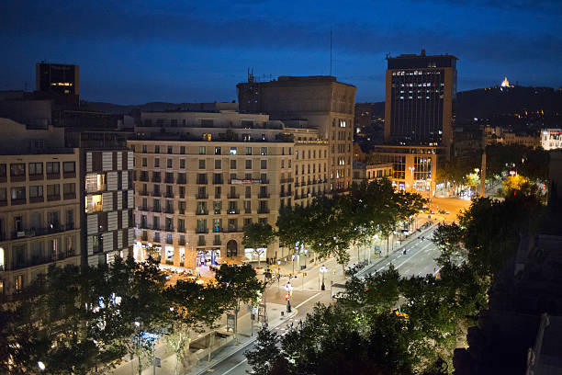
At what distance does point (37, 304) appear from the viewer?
46.8m

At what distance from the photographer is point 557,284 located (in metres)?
37.2

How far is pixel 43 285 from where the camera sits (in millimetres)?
50125

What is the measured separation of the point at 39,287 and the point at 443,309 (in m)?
34.6

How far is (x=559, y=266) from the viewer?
39.4 m

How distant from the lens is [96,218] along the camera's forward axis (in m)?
64.4

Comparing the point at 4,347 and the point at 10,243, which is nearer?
the point at 4,347

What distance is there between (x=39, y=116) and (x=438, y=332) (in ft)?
188

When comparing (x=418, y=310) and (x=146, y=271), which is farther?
(x=146, y=271)

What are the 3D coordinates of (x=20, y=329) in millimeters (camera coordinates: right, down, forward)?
(-19547, 10652, 41781)

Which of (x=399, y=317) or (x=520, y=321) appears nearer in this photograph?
(x=520, y=321)

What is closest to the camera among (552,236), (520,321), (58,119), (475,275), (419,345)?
(520,321)

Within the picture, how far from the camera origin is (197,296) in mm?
50875

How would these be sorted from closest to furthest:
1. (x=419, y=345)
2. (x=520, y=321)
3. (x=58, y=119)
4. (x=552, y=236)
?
(x=520, y=321), (x=419, y=345), (x=552, y=236), (x=58, y=119)

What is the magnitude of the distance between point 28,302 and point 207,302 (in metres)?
14.9

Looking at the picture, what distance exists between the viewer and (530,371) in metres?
22.7

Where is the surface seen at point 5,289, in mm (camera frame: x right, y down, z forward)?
(-26530, 9844, 53500)

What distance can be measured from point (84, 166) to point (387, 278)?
35973 mm

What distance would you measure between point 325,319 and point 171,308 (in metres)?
19.3

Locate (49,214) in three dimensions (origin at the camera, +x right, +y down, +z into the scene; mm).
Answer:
(-24845, 2903, 59625)

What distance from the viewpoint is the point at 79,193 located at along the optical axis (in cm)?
6272

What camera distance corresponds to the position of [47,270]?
189 ft

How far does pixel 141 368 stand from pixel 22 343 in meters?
14.2
